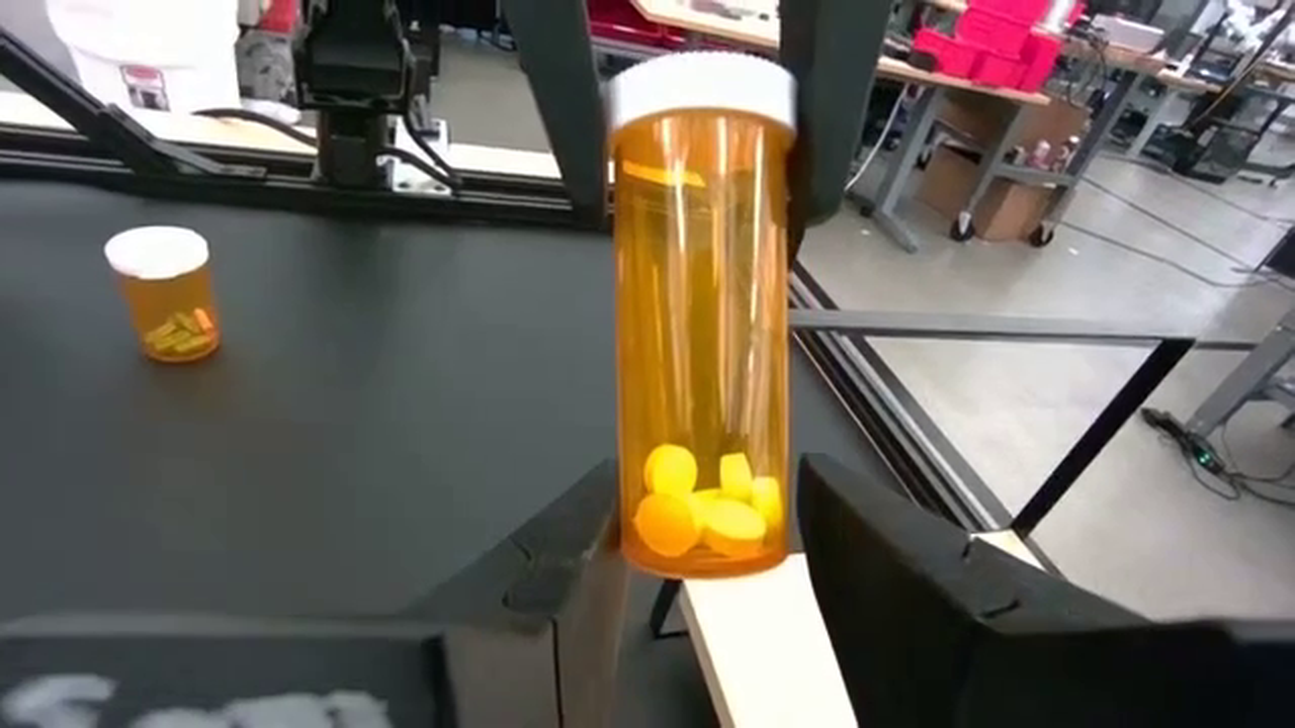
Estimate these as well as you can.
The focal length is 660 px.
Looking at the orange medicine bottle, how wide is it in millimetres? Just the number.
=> 21
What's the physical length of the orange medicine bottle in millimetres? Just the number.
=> 60
